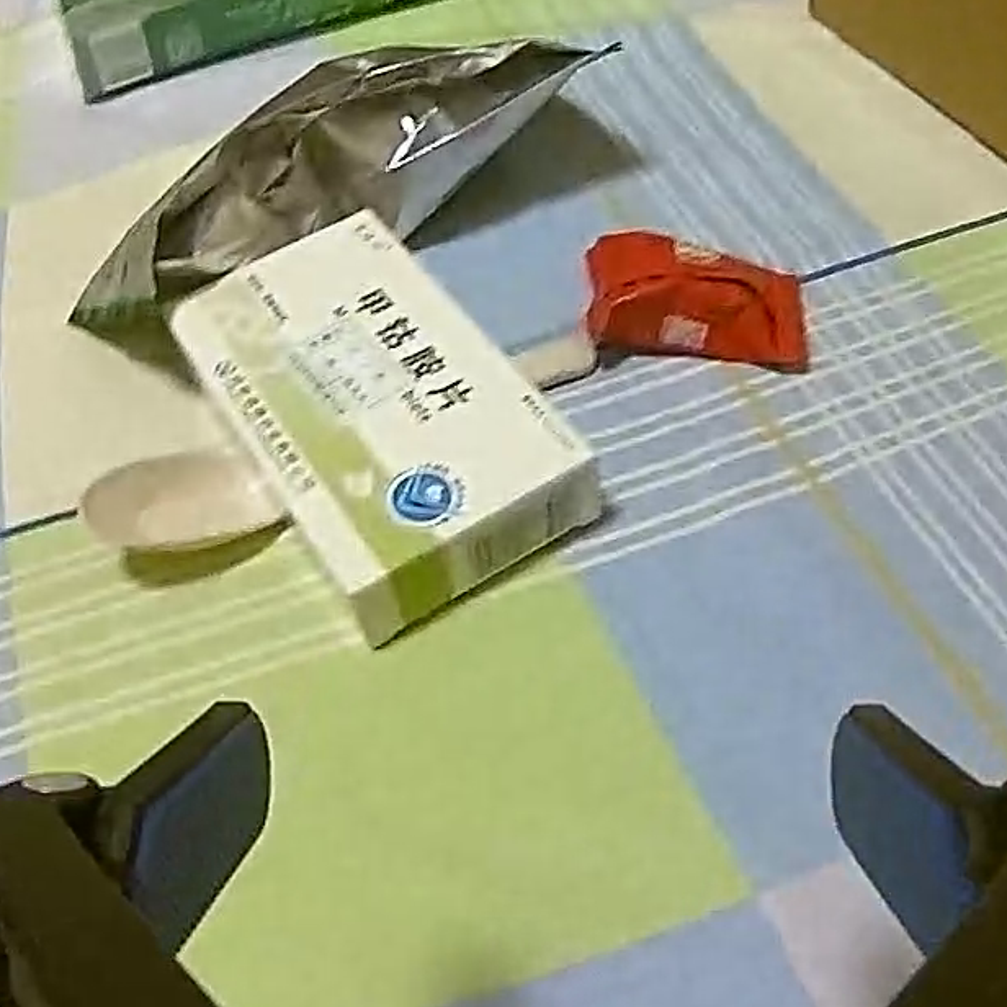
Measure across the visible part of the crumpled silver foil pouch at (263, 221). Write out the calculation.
True size ≈ 16.8 cm
Opposite edges: (103, 337), (515, 41)
Size in the image = sqrt((515 - 103)^2 + (337 - 41)^2) = 507 px
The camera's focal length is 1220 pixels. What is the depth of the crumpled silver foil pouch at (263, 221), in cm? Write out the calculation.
Distance from the camera = focal length * true size / size in the image = 1220 * 16.8 / 507 = 40.4 cm
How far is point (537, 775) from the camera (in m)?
0.271
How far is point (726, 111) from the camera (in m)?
0.453
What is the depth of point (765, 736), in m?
0.275
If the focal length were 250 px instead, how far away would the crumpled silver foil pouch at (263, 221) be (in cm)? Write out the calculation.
Distance from the camera = focal length * true size / size in the image = 250 * 16.8 / 507 = 8.3 cm
